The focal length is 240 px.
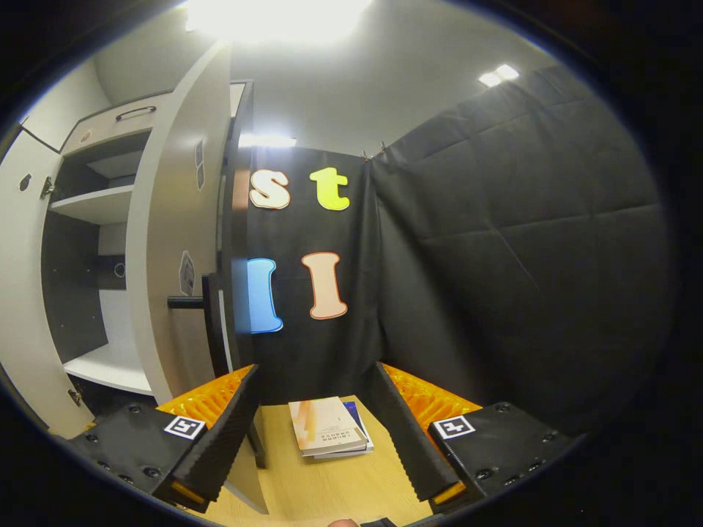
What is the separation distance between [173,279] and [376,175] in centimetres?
115.9

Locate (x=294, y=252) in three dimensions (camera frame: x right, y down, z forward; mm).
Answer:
(-221, -48, 895)

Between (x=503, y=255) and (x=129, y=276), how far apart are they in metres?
0.771

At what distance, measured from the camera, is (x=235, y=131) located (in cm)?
31.0

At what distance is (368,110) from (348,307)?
4.496 ft

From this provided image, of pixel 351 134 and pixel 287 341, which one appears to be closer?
pixel 287 341

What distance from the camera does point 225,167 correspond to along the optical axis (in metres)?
0.312

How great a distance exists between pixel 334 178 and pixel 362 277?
1.864 feet

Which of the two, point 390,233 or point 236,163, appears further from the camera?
point 390,233

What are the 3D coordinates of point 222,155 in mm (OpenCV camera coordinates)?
(-206, -209, 308)

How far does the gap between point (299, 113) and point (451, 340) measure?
157.3 centimetres

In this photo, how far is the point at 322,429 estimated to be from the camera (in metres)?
0.481

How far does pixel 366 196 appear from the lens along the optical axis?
1143 mm

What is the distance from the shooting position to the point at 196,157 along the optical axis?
169 millimetres

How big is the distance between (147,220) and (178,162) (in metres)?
0.070

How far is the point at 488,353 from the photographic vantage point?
23.95 inches

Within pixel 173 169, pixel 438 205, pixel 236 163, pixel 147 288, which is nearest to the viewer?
pixel 147 288

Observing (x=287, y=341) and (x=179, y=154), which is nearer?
(x=179, y=154)

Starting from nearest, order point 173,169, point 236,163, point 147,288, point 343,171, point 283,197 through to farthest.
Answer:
point 147,288
point 173,169
point 236,163
point 283,197
point 343,171

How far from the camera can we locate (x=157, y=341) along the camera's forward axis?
0.092 meters

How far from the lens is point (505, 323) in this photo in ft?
1.884

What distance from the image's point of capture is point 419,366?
0.811 m

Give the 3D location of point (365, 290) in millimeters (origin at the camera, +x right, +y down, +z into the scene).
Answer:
(65, 138, 1033)
